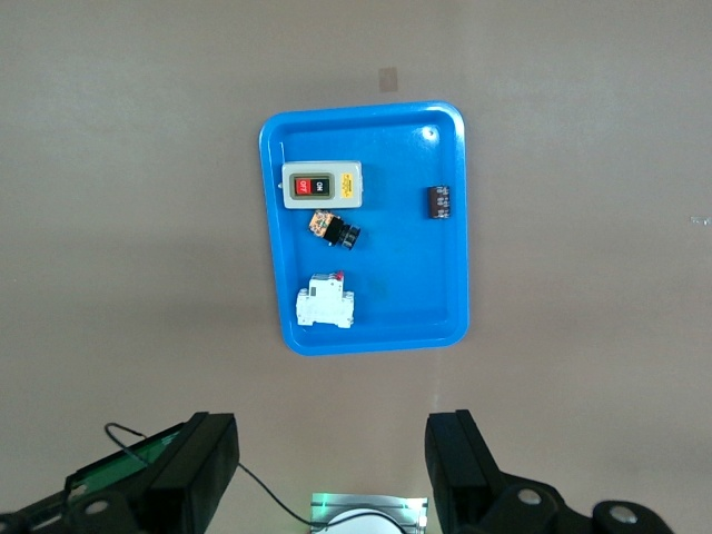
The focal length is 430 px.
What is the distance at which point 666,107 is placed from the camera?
1.853 ft

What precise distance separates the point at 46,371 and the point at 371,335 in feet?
1.662

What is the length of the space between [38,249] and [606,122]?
2.660 ft

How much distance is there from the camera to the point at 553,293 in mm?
628

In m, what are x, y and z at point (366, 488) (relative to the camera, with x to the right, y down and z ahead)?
(0.012, 0.360, 0.711)

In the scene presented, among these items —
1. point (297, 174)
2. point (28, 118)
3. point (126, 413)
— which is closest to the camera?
point (297, 174)

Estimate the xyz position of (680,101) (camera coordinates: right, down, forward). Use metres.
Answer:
(0.423, -0.224, 0.563)

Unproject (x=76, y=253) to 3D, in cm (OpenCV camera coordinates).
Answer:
(-40.8, -2.7, 61.6)

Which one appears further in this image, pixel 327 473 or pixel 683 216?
pixel 327 473

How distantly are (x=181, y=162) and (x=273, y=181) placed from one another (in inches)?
5.35

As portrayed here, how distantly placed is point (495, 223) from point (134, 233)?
1.676 ft

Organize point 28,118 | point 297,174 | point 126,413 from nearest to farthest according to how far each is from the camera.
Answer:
point 297,174 → point 28,118 → point 126,413

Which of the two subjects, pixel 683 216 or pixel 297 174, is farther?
pixel 683 216

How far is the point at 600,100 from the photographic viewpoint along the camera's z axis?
56.3cm

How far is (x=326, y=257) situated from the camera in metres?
0.616

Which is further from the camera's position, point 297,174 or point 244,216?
point 244,216

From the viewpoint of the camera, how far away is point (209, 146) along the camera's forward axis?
22.82 inches

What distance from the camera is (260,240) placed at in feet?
2.004

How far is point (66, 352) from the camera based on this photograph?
2.143ft

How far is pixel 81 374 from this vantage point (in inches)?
26.06

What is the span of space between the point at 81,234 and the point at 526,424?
2.388ft

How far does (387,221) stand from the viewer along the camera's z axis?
1.980ft

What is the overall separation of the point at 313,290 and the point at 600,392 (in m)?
0.473
